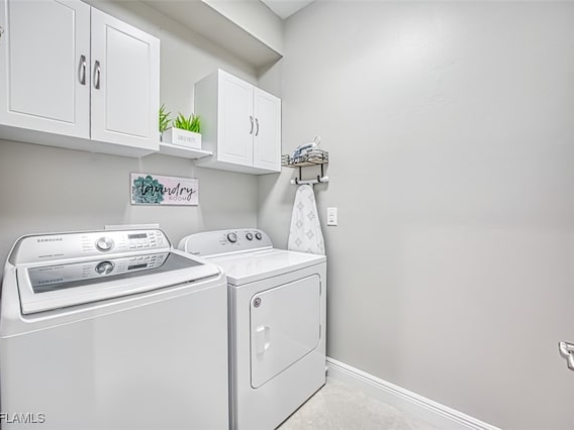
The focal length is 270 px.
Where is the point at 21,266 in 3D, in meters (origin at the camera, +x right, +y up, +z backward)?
(-1.09, -0.21, -1.16)

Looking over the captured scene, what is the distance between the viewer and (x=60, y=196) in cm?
149

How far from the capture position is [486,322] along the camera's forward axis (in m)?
1.37

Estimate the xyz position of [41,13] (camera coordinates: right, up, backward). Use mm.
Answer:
(-1033, 853, -1187)

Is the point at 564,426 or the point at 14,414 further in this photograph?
the point at 564,426

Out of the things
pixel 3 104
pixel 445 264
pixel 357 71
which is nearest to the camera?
pixel 3 104

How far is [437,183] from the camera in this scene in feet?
5.02

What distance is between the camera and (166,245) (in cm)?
166

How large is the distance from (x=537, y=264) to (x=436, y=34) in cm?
135

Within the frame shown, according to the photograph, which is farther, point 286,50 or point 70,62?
point 286,50

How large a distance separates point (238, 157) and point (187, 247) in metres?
0.72

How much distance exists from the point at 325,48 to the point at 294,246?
1.53 m

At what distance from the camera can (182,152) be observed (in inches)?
71.7

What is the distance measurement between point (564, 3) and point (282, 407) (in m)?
2.44

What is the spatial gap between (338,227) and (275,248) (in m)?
0.63

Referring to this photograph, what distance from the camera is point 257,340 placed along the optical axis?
141cm

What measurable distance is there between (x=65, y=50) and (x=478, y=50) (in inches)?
79.0

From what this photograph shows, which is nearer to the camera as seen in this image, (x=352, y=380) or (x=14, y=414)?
(x=14, y=414)

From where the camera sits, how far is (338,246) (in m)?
1.98

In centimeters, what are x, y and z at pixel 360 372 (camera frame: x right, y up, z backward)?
(52, -110, -186)

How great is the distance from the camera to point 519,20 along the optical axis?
1.26m

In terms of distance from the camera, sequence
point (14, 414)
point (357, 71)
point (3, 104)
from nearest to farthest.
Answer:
point (14, 414), point (3, 104), point (357, 71)

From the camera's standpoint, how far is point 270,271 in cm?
147
